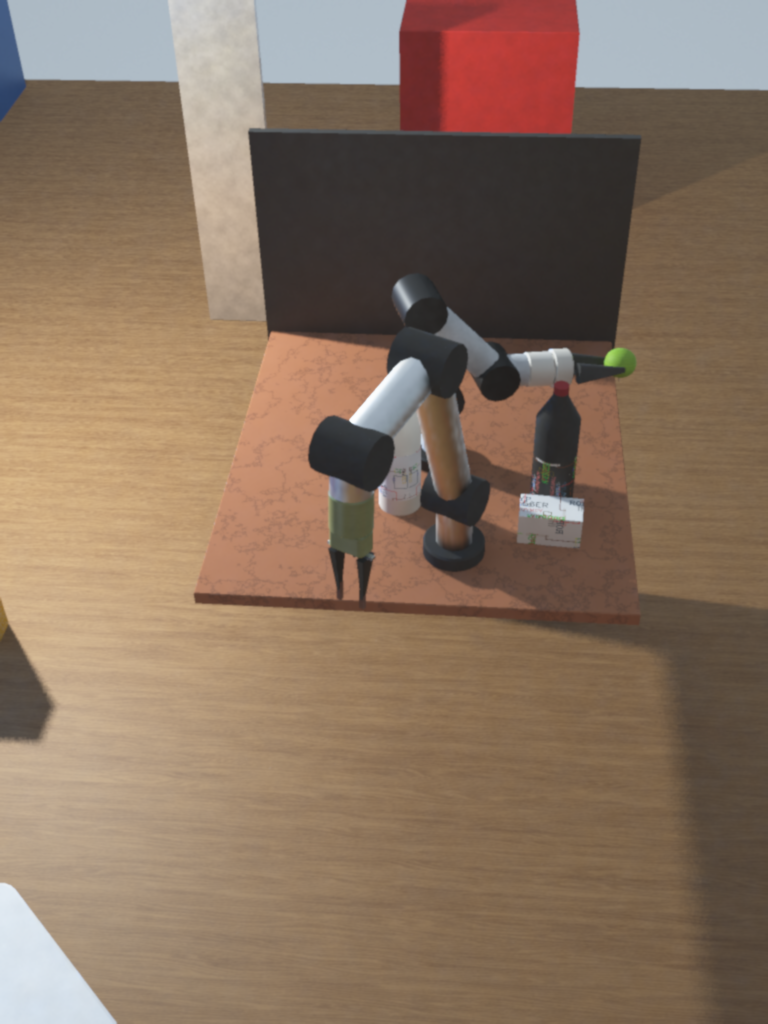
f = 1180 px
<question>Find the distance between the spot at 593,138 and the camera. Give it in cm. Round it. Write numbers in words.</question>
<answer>two hundred sixty centimetres</answer>
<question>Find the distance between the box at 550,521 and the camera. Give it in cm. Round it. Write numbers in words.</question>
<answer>two hundred thirty-three centimetres</answer>
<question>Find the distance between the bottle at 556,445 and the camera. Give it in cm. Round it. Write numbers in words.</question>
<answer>two hundred twenty-nine centimetres</answer>
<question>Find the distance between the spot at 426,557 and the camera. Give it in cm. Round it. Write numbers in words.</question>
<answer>two hundred thirty-three centimetres</answer>
